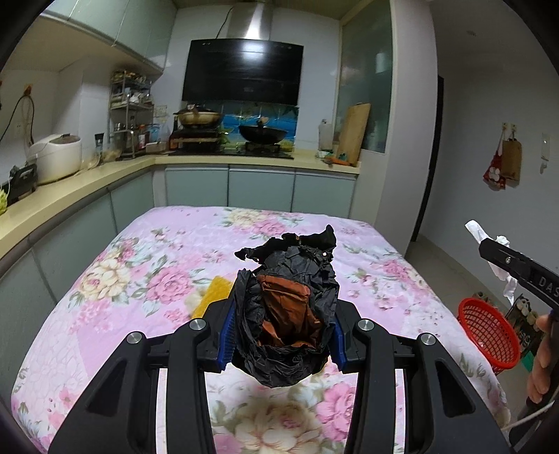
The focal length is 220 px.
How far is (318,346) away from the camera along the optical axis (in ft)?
0.27

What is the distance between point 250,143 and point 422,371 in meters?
1.43

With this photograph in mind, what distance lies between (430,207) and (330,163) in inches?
67.08

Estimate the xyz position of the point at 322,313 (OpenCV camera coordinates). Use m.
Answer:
(0.018, 0.033, 0.082)

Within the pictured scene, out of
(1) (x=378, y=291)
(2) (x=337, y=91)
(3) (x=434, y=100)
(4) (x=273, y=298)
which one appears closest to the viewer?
(4) (x=273, y=298)

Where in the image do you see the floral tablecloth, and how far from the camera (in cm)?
[139, 265], 31.1 cm

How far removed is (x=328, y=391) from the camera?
0.560 feet

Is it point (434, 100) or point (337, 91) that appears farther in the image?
point (337, 91)

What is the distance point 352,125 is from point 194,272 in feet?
4.19

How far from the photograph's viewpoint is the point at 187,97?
121.3 cm

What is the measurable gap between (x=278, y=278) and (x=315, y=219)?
0.50 metres

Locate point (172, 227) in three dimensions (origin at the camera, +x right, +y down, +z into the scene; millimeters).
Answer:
(-238, -9, 439)

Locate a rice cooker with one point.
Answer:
(56, 157)

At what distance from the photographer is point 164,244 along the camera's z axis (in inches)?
15.02

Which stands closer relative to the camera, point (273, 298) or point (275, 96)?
point (273, 298)

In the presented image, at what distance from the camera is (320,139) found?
1548mm

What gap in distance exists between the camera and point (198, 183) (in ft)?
3.56

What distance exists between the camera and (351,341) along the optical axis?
6.9 cm

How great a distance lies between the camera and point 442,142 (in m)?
1.72
